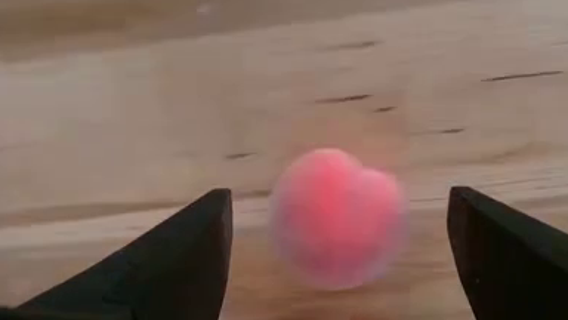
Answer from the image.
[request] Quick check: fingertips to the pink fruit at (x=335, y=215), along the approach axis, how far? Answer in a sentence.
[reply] In the pointing direction, the distance still to close between the jaws and the pink fruit at (x=335, y=215) is 1.6 centimeters.
